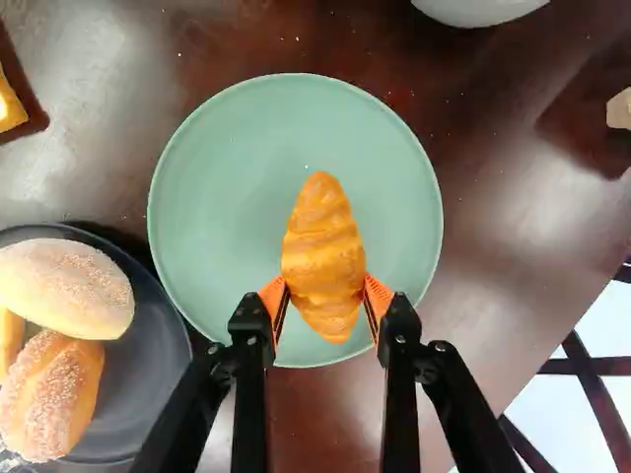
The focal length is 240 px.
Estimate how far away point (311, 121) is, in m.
0.19
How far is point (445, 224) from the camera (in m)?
0.22
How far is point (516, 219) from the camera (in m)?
0.23
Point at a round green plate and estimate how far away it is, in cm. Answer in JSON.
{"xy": [233, 169], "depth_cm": 19.6}
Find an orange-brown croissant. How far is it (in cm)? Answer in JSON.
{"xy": [322, 265], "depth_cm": 16.0}
